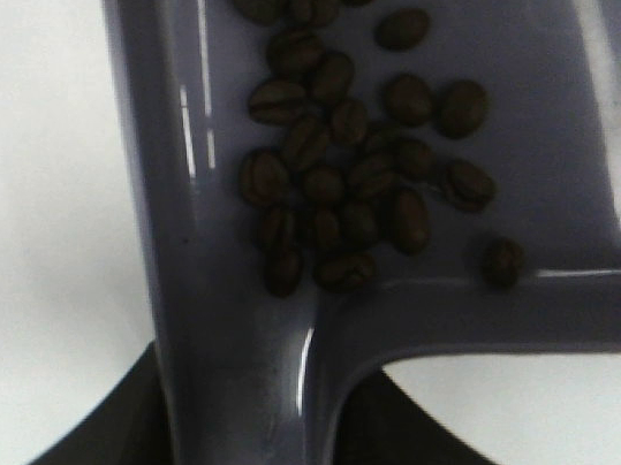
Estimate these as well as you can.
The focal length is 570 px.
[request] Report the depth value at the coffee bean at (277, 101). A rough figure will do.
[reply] 10 cm.
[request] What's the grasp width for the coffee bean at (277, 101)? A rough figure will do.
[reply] 1 cm.
